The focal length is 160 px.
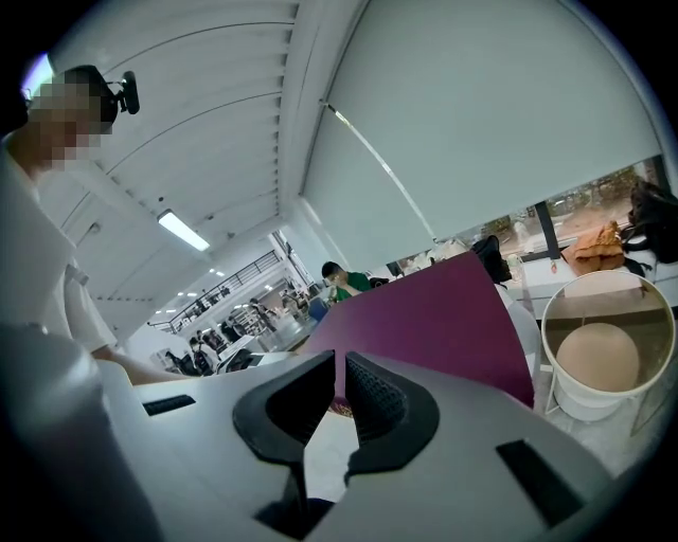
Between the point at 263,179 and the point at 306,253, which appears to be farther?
the point at 306,253

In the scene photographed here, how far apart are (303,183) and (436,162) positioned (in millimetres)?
2195

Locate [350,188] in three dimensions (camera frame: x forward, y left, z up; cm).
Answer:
(172.2, -10.5, 97.5)

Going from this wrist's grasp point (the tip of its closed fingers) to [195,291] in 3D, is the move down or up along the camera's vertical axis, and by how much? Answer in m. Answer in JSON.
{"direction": "down", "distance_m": 0.510}

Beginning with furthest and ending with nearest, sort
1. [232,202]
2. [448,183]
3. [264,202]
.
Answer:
[264,202] > [232,202] > [448,183]

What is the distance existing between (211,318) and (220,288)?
0.989 meters

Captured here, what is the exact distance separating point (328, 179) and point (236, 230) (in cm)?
218.7

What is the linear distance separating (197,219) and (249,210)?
95.5 centimetres

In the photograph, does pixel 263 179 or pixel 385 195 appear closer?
pixel 385 195

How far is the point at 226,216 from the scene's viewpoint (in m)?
2.309

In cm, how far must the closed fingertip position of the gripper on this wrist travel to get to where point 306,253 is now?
380.4

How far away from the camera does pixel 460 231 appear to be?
1023 mm

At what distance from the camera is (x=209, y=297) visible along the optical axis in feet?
13.778

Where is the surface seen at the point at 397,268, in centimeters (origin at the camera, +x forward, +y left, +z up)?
(202.2, -73.7, 6.9)

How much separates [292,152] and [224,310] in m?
4.742

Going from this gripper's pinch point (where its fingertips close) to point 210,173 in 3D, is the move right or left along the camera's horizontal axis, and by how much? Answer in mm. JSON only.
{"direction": "left", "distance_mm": 1574}

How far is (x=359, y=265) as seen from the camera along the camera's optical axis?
100.64 inches

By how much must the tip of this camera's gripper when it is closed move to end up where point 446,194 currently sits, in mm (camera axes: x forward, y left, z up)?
(848, -755, 618)

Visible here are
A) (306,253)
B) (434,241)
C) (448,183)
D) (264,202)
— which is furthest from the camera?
(306,253)

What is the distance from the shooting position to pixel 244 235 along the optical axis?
314.2 centimetres

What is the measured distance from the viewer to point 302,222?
289.6 cm

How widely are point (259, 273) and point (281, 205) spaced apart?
2.488 m

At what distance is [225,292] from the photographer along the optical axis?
14.219 feet

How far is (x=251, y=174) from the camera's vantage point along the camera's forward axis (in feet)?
6.371

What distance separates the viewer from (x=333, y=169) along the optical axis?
5.714 ft

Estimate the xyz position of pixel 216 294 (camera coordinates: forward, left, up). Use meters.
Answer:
(4.276, 3.878, -0.660)
